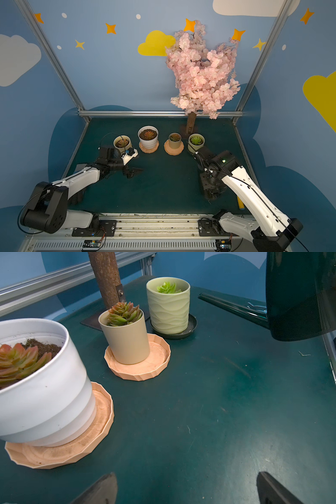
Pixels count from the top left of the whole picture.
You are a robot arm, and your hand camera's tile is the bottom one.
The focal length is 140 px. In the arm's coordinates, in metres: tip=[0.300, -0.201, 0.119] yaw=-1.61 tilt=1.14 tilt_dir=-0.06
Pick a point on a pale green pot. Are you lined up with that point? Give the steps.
Pale green pot: at (169, 308)
Spot straight below the gripper: (184, 492)
Error right in the image ≈ -0.042 m
Error up in the image ≈ 0.328 m
Image right, in the arm's axes = (cos(yaw), sin(yaw)) = (cos(-1.61), sin(-1.61)) = (-0.039, -0.999)
Image up, in the arm's axes = (-sin(yaw), cos(yaw)) = (0.999, -0.039)
Move = error right · image right + error up · image up = -0.042 · (-0.039, -0.999) + 0.328 · (0.999, -0.039) = (0.329, 0.029) m
Goal = tip + move = (0.300, -0.201) + (0.329, 0.029) = (0.629, -0.172) m
Distance to move = √(0.329² + 0.029²) = 0.330 m
Lined up (within 0.02 m)? 0.330 ≥ 0.02, so no
